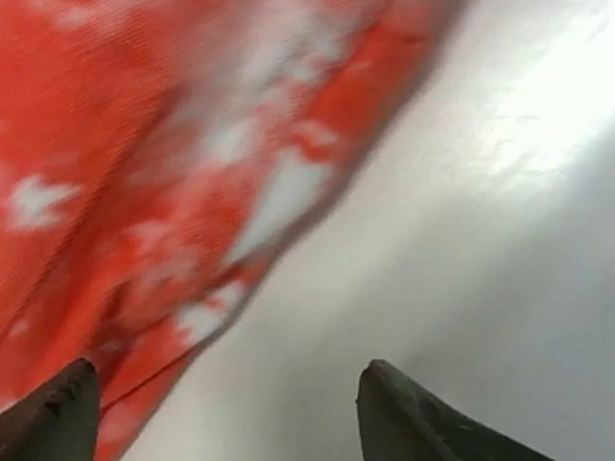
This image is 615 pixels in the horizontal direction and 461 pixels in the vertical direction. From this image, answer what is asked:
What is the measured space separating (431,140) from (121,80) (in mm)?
77

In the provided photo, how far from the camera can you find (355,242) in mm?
187

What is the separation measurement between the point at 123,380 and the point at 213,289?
4.5 centimetres

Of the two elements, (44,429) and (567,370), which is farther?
(567,370)

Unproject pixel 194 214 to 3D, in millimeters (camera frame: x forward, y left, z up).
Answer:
(171, 29, 4)

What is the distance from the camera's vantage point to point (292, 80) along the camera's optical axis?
0.163 m

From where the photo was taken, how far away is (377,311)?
0.186 metres

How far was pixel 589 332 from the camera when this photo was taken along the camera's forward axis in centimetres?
16.6

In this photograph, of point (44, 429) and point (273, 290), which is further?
point (273, 290)

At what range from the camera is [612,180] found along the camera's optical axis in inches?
6.36

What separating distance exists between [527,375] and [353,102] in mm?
80

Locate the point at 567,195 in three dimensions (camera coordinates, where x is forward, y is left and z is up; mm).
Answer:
(165, -60, 8)

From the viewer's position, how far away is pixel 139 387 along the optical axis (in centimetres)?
20.9

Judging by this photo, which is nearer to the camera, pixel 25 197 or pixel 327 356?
pixel 25 197

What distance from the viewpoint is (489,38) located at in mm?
169

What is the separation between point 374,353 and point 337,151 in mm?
57

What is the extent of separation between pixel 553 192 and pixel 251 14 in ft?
0.267

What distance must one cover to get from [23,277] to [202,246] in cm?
4.6

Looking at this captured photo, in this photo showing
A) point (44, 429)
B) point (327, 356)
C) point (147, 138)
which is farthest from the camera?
point (327, 356)

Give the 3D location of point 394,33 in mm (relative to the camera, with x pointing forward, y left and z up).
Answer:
(163, -20, 45)

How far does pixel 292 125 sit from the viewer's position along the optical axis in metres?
0.168

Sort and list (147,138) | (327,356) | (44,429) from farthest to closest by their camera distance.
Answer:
1. (327,356)
2. (147,138)
3. (44,429)

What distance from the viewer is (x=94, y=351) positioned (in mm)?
185
